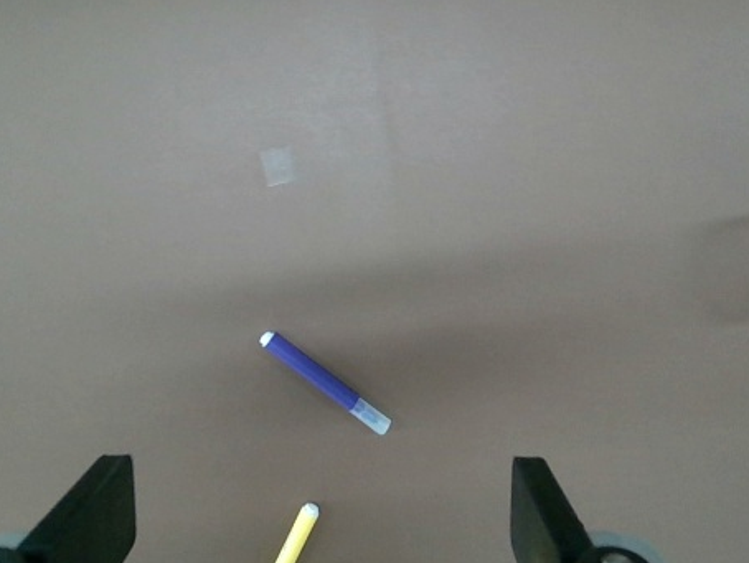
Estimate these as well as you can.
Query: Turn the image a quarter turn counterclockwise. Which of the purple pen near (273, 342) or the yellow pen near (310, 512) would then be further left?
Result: The purple pen.
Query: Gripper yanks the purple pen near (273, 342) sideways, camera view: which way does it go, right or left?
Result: Right.
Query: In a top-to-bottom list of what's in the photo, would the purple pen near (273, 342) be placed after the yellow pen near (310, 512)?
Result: No.
